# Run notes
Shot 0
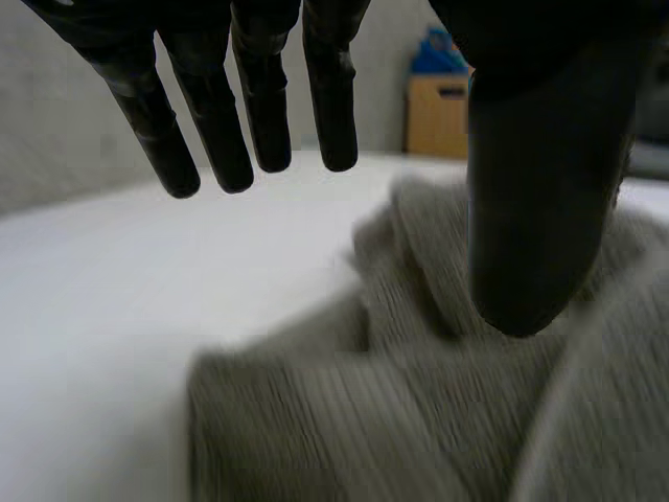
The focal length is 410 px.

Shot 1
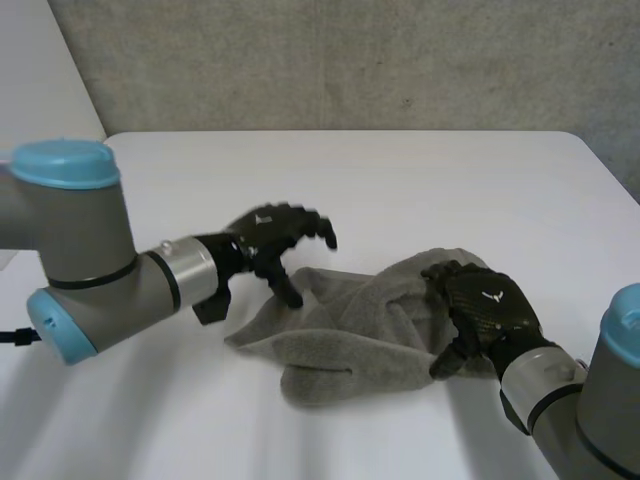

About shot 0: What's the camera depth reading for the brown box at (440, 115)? 119.0 cm.
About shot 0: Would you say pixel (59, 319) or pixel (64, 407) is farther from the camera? Pixel (59, 319).
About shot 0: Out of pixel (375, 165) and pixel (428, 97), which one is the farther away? Pixel (428, 97).
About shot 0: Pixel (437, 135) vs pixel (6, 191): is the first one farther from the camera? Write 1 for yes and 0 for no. 1
